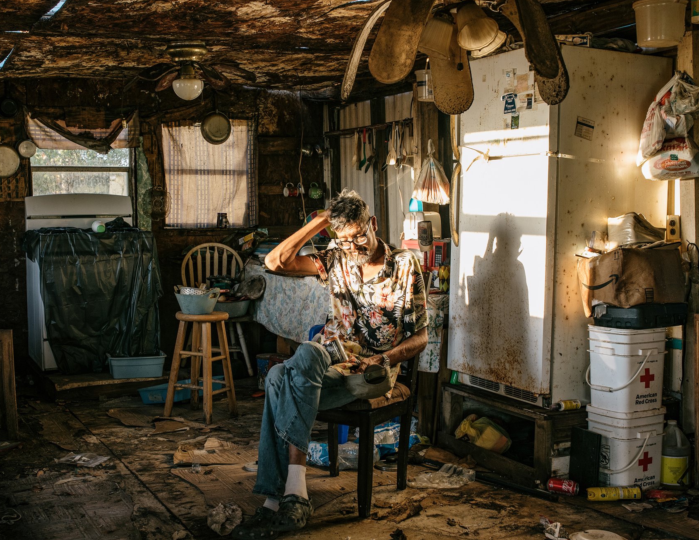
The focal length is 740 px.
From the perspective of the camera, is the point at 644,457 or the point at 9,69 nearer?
the point at 644,457

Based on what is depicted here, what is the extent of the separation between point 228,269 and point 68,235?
1631 mm

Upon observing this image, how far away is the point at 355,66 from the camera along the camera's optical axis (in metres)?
2.26

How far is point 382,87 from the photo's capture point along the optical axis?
6.44 meters

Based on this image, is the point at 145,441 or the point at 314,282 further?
the point at 314,282

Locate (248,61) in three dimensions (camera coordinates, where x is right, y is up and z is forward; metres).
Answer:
(-0.81, 1.67, 5.94)

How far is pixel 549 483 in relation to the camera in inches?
147

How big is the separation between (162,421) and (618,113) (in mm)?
3578

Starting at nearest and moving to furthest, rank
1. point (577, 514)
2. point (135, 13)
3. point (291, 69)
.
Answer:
point (577, 514) → point (135, 13) → point (291, 69)

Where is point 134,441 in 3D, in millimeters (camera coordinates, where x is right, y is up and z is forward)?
(-1372, -1095, 4759)

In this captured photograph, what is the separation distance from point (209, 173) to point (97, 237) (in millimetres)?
1475

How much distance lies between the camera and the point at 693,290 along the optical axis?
12.8ft

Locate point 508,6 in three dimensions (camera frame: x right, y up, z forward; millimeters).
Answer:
(484, 803, 2240)

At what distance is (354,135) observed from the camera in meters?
7.19

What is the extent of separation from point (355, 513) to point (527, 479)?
98 centimetres

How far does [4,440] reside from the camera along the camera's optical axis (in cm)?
470

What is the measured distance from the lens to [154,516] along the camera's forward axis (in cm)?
350

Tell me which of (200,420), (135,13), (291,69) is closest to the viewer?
(135,13)

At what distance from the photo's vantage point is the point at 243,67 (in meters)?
6.21

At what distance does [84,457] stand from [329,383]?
1.85 metres

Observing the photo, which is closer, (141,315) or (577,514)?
(577,514)

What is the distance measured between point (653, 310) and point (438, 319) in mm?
1278

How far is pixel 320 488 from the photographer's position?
12.6 ft
